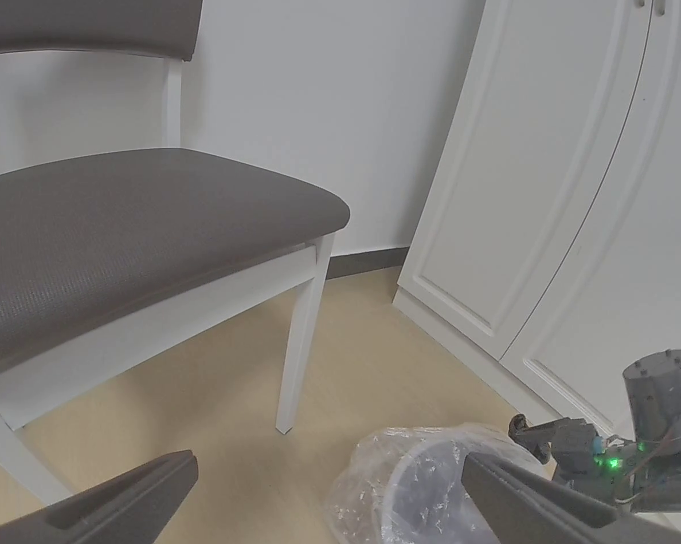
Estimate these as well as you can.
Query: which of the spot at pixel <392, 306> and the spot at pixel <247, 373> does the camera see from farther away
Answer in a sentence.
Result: My answer is the spot at pixel <392, 306>.
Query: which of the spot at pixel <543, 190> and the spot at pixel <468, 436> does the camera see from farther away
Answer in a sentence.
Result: My answer is the spot at pixel <543, 190>.
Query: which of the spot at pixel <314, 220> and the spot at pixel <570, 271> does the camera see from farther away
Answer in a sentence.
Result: My answer is the spot at pixel <570, 271>.
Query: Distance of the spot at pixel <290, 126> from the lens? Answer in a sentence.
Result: It's roughly 27.5 in from the lens.
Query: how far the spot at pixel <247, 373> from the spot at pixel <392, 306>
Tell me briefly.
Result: Just about 22.2 in.
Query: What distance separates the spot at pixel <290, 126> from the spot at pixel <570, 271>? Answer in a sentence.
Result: I get 28.7 in.
